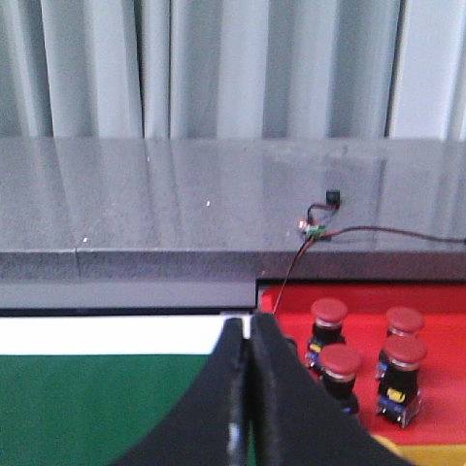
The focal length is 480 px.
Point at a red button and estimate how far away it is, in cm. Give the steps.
Position in the image: (339, 358)
Opposite edges: (321, 352), (359, 365)
Size in the image = √((359 - 321)² + (365 - 352)²) = 40 px
Real size ≈ 3.5 cm
Depth = focal length · real size / size in the image = 480 · 3.5 / 40 = 42.0 cm
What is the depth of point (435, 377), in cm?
51.3
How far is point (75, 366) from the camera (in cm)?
42.4
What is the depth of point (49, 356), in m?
0.436
